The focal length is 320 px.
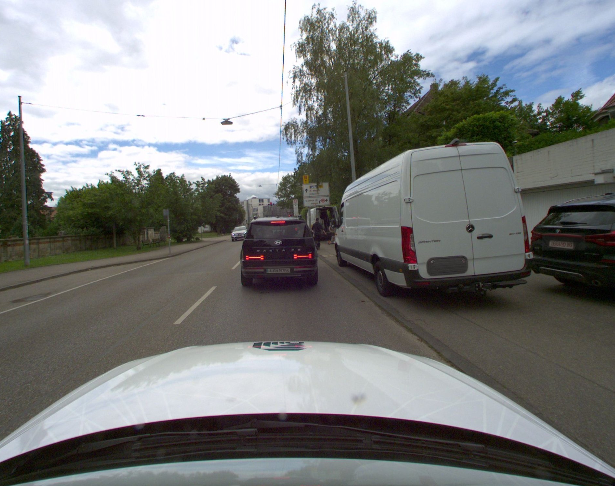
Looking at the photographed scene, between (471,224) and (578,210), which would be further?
(578,210)

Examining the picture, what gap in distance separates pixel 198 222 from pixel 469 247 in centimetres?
3398

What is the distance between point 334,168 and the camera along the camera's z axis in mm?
21052

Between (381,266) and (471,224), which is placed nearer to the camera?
(471,224)

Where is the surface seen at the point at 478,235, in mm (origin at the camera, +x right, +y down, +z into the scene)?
(2565, -125, 5133)

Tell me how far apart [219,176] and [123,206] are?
3792 cm

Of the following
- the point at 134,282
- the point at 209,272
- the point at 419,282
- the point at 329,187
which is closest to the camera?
the point at 419,282

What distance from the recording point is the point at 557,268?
18.8 feet

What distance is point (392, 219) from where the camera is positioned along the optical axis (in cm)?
555

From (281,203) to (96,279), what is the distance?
54566 mm

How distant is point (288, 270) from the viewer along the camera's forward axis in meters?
7.17

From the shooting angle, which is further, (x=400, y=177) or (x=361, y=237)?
(x=361, y=237)

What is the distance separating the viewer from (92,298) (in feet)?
23.2

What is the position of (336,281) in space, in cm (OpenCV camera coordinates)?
(69, 96, 835)

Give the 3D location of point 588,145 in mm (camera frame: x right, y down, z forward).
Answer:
(8193, -2887, 10097)

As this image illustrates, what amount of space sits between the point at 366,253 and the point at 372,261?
285mm

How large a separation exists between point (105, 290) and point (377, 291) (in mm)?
7062

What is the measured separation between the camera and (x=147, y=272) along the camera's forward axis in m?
11.5

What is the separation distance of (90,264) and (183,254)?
580 cm

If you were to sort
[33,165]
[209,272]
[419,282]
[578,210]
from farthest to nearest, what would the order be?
1. [33,165]
2. [209,272]
3. [578,210]
4. [419,282]

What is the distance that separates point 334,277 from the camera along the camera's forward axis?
901 cm

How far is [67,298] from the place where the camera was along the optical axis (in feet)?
24.2

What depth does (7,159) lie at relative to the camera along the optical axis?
39.7 meters
